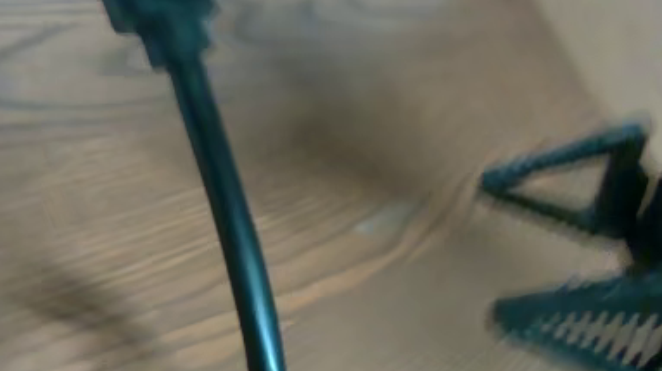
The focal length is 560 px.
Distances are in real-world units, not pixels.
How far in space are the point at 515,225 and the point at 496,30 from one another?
0.303 m

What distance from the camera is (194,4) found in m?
0.081

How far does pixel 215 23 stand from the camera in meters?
0.522

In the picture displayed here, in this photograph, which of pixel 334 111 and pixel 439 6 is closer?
pixel 334 111

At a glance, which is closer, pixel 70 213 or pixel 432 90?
pixel 70 213

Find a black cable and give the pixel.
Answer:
(227,238)

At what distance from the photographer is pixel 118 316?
0.361 meters

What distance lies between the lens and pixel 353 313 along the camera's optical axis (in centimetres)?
47.5

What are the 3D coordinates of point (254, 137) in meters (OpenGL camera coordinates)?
(-0.068, 0.042, -0.493)

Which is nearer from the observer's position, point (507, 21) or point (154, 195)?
point (154, 195)

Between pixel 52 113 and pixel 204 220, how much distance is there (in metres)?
0.137

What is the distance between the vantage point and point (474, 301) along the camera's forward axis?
564mm

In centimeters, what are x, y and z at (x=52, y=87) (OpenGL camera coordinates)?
(-20.8, 7.4, -40.2)

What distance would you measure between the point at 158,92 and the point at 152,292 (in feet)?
0.555

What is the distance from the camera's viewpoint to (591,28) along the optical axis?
869mm

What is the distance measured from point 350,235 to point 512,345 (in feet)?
0.682

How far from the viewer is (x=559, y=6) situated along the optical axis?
89.3 centimetres

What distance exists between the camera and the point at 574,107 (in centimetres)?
84.4
